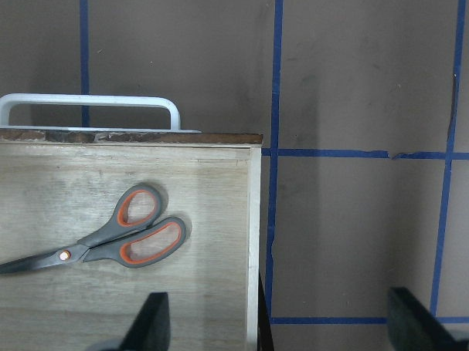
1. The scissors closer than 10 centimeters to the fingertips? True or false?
false
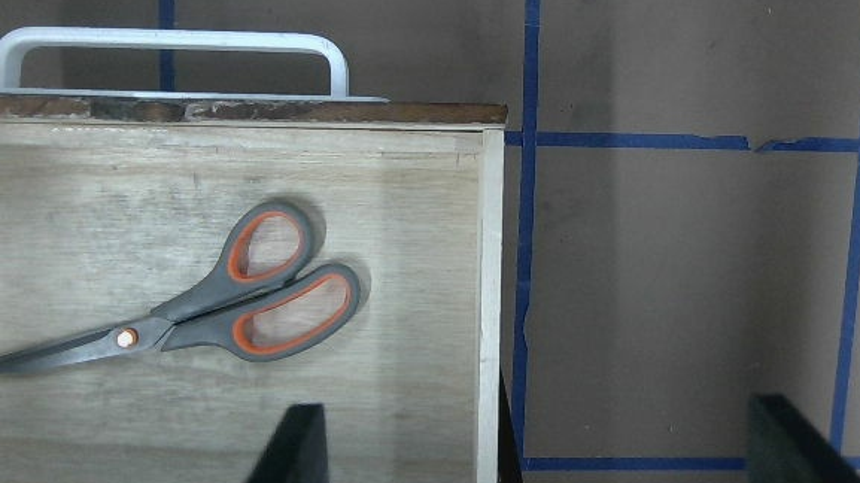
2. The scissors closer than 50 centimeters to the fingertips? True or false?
true
